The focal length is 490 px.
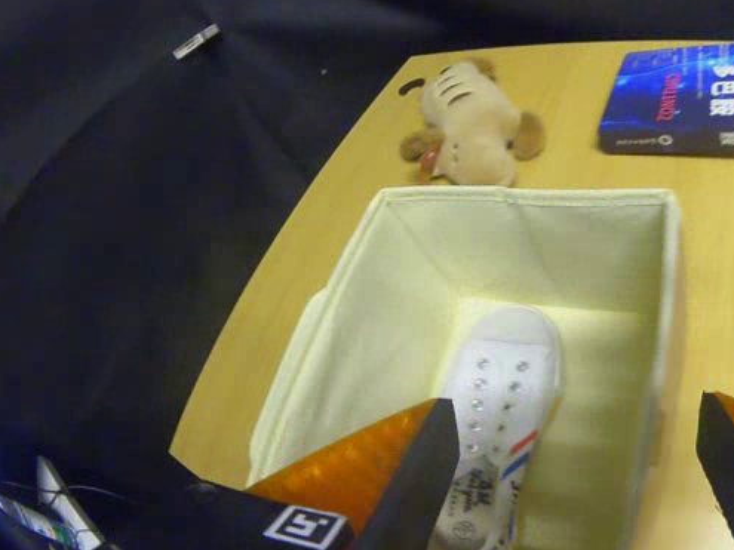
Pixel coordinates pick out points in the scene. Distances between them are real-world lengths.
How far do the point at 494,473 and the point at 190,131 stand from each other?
35.48 inches

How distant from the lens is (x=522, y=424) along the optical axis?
31.8cm

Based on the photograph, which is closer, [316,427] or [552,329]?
[316,427]

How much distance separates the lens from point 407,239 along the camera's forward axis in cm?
34.3

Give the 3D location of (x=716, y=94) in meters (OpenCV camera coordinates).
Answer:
(0.337, -0.210, 0.361)

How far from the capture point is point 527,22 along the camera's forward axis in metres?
0.662

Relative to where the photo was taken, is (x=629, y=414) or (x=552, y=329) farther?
(x=552, y=329)

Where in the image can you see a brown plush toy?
(472, 123)

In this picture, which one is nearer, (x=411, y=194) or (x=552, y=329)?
(x=411, y=194)

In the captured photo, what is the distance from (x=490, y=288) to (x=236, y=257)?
766 millimetres

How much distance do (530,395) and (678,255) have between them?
0.572ft

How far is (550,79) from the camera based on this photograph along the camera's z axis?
0.597 m

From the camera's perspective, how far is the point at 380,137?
0.729 m

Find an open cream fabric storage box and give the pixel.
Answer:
(656, 255)

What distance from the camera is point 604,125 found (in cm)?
43.4

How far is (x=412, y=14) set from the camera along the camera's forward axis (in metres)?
0.763

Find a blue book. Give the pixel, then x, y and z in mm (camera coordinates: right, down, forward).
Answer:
(730, 97), at (343, -202, 346)

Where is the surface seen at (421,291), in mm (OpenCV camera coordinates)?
(41, 14, 369)

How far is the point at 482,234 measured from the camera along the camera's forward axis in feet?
1.050
